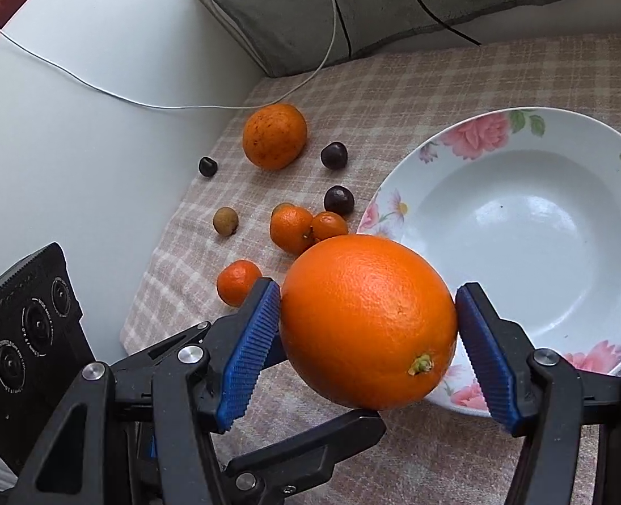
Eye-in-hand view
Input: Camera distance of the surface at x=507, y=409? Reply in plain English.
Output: The depth is 65 millimetres.
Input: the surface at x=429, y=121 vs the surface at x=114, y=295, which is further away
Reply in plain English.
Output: I'd go with the surface at x=114, y=295.
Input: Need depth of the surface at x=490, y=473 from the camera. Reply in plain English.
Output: It's 131 millimetres away.
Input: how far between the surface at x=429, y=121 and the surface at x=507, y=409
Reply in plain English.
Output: About 254 millimetres.
